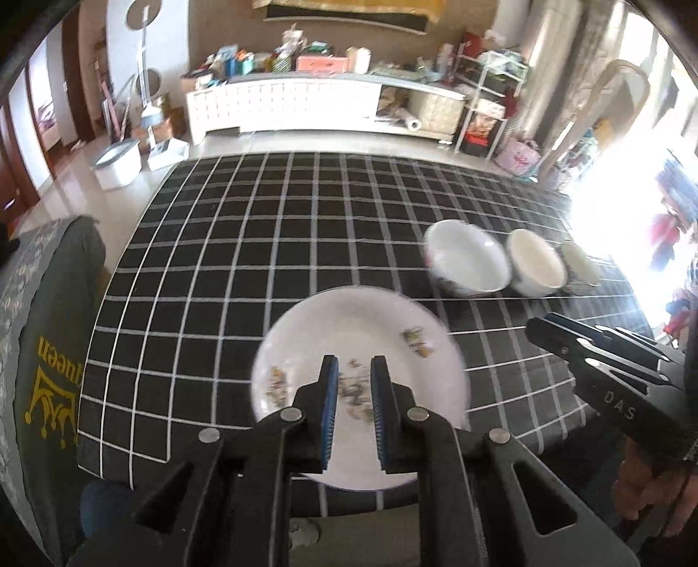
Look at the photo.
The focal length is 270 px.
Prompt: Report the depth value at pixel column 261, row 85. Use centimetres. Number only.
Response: 107.3

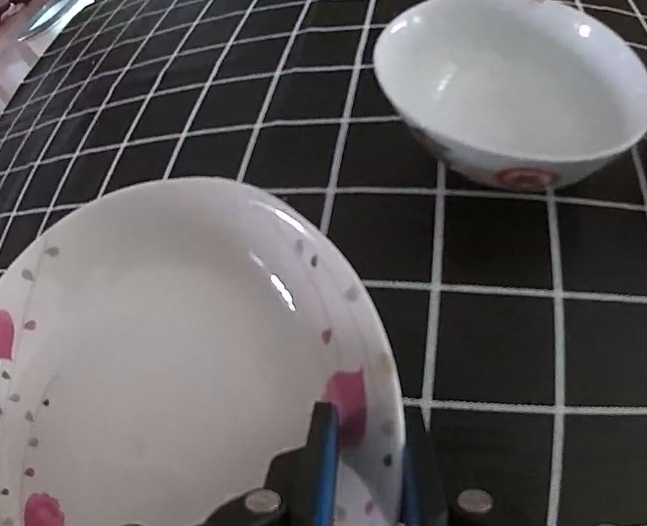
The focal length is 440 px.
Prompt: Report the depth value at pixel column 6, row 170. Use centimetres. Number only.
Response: 30.1

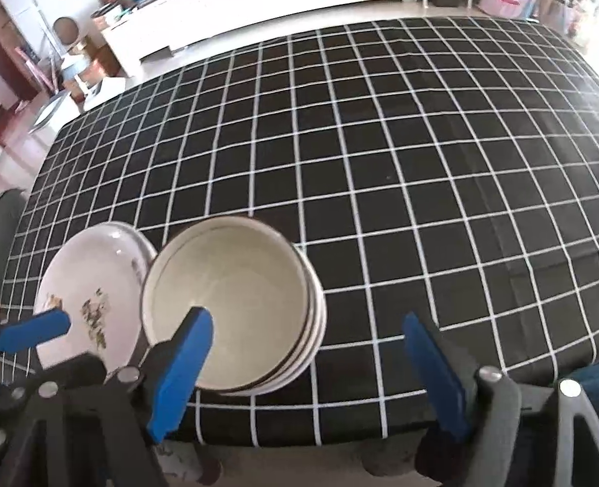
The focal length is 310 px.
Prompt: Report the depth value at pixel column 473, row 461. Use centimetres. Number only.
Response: 4.3

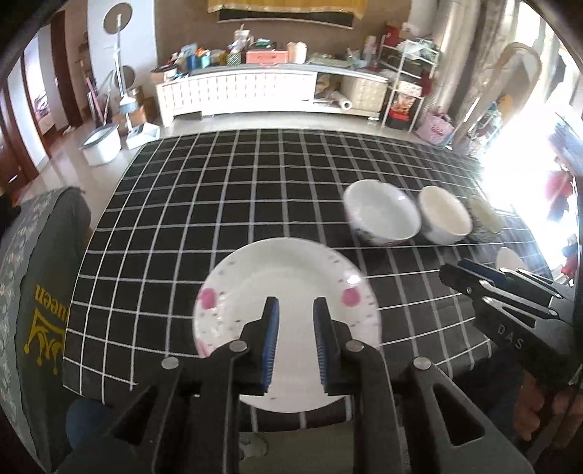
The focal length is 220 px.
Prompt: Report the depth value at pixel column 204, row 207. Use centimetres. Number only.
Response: 32.6

